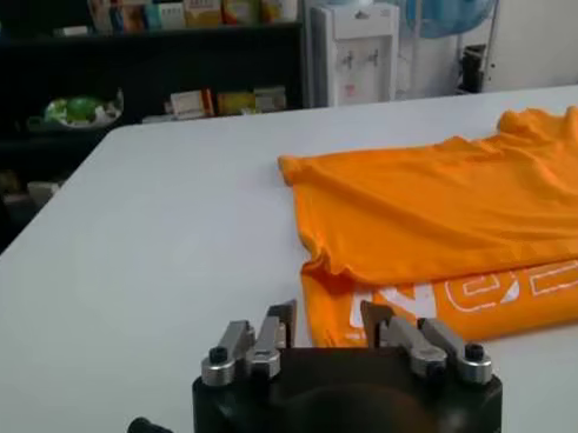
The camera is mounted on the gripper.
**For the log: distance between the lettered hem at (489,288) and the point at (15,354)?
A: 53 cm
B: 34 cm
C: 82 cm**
B

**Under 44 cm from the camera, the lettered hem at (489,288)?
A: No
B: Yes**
B

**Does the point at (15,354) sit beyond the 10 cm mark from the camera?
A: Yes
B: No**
A

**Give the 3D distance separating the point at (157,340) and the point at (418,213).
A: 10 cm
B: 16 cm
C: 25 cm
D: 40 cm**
C

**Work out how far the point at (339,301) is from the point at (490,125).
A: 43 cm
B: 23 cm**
A

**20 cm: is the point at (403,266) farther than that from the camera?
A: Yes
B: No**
A

